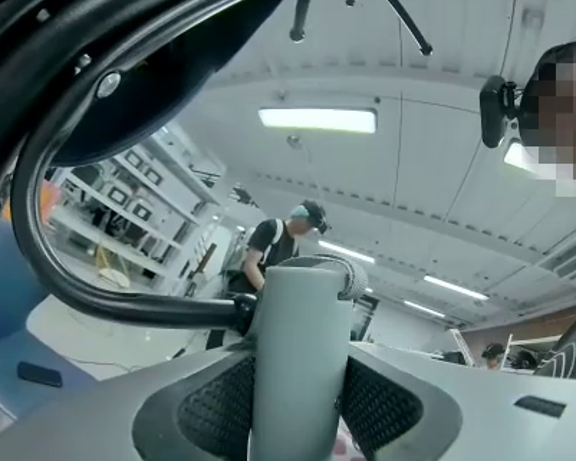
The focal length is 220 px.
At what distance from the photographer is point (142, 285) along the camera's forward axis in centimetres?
277.0

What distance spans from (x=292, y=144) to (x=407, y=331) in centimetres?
462.3

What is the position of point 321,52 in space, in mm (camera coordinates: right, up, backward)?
(265, 1497, -1507)

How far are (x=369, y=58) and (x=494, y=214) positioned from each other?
213.3 cm

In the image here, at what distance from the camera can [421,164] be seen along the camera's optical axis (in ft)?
6.51

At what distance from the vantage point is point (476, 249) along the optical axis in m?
2.48

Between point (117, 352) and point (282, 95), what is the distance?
285.2 cm

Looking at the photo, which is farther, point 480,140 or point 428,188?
point 428,188

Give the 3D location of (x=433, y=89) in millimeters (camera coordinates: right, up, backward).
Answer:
(1016, 1005, -1197)

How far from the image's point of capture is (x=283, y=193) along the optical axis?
12.369 feet

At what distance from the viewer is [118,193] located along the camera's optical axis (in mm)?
1971

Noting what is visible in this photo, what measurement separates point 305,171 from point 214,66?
3202 millimetres

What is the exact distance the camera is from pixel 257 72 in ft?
6.50

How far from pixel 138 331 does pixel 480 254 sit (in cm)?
446.2

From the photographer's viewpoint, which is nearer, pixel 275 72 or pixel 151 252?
pixel 275 72

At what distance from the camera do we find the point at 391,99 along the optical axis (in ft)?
5.18

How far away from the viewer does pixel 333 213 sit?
3.79 meters

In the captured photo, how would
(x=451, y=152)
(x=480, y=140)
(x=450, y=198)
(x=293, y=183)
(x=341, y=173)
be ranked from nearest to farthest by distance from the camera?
1. (x=480, y=140)
2. (x=451, y=152)
3. (x=450, y=198)
4. (x=341, y=173)
5. (x=293, y=183)

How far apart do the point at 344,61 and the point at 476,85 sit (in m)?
1.02

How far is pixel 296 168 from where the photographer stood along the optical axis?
10.718 feet

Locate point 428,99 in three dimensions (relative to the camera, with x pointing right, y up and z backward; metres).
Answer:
(1.077, 1.018, -1.342)

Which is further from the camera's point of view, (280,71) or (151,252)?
(151,252)

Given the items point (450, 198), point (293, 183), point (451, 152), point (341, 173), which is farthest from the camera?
point (293, 183)
